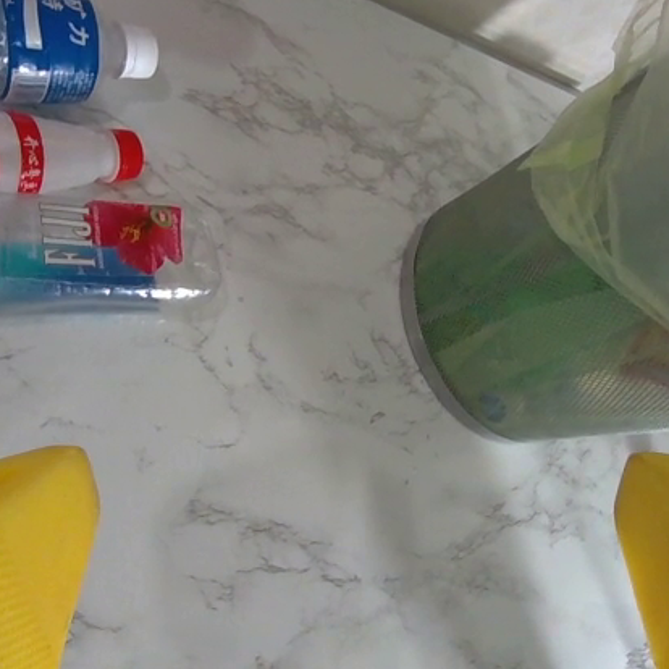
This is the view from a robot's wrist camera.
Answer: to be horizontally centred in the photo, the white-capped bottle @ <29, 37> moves right.
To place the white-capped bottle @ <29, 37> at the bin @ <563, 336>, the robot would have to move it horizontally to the right in the image.
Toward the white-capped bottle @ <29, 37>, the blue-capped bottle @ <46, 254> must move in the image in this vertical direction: up.
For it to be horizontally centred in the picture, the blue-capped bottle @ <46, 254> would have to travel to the right.
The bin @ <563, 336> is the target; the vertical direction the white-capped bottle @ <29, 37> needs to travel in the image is down.
